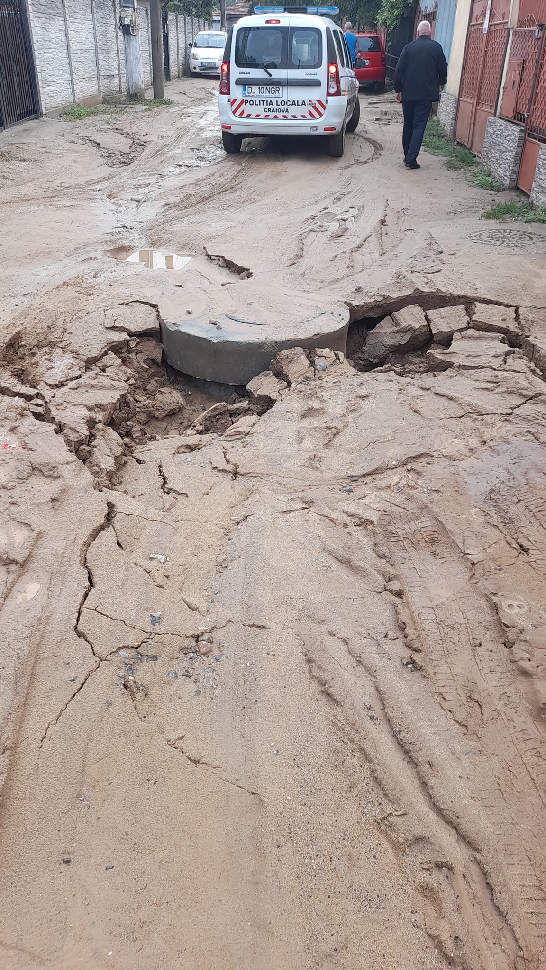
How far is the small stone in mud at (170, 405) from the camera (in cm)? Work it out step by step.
Edges: (152, 403), (185, 403)
True size ≈ 25.1 cm
Size in pixels = 185 - 152 = 33 px
Focal length ≈ 620 px
Depth = focal length × true size / size in pixels = 620 × 25.1 / 33 = 471.6 cm
